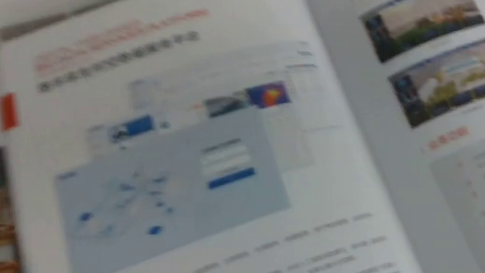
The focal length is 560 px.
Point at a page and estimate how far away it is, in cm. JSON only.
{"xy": [219, 257], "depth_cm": 31.8}
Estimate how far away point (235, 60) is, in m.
0.372
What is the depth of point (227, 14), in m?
0.387
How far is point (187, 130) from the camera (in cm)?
35.0
